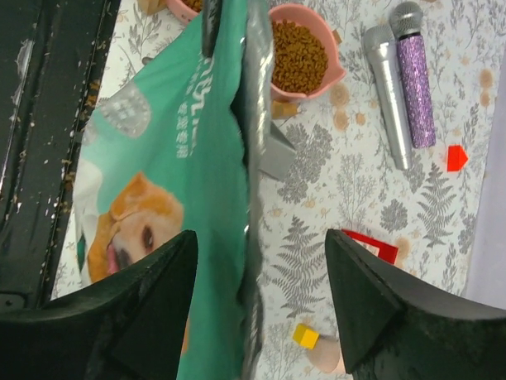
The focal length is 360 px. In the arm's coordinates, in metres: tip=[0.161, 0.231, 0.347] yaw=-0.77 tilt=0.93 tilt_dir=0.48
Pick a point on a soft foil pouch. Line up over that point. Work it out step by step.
Soft foil pouch: at (160, 186)
Going straight down, the gripper lands at: (162, 203)
Error right in the image ~ -0.034 m
Error up in the image ~ 0.020 m
Image right, in the arm's axes = (cos(yaw), sin(yaw)) = (cos(-0.77), sin(-0.77)) = (0.718, -0.696)
Image up, in the arm's axes = (-sin(yaw), cos(yaw)) = (0.696, 0.718)
Move = error right * image right + error up * image up = -0.034 * (0.718, -0.696) + 0.020 * (0.696, 0.718) = (-0.010, 0.038) m
Goal = tip + move = (0.161, 0.231) + (-0.010, 0.038) = (0.151, 0.269) m
Length of the move = sqrt((-0.010)**2 + 0.038**2) = 0.039 m
Already lined up (within 0.02 m)? 0.039 >= 0.02, so no
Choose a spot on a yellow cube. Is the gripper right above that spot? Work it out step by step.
Yellow cube: at (307, 335)
Going straight down, the gripper lands at: (162, 203)
Error right in the image ~ 0.206 m
Error up in the image ~ -0.200 m
Image right, in the arm's axes = (cos(yaw), sin(yaw)) = (cos(-0.77), sin(-0.77)) = (0.718, -0.696)
Image up, in the arm's axes = (-sin(yaw), cos(yaw)) = (0.696, 0.718)
Move = error right * image right + error up * image up = 0.206 * (0.718, -0.696) + (-0.200) * (0.696, 0.718) = (0.009, -0.287) m
Goal = tip + move = (0.161, 0.231) + (0.009, -0.287) = (0.170, -0.056) m
Length of the move = sqrt(0.009**2 + (-0.287)**2) = 0.287 m
Lined up (within 0.02 m)? 0.287 >= 0.02, so no
